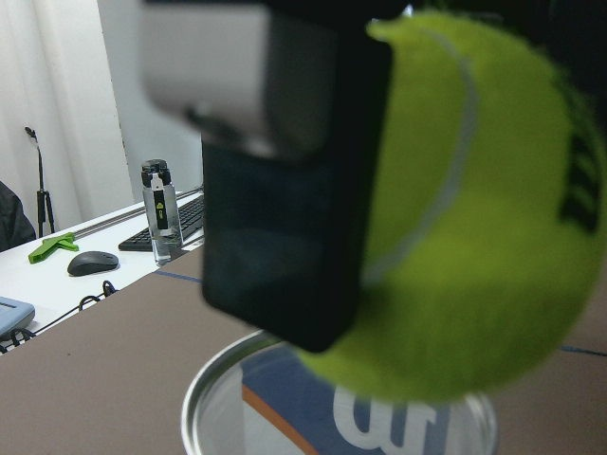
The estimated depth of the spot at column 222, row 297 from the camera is 101 mm.
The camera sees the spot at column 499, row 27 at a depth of 117 mm.
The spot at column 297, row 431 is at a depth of 138 mm.
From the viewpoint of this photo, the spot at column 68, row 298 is 881 mm away.
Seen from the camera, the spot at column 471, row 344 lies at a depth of 92 mm.
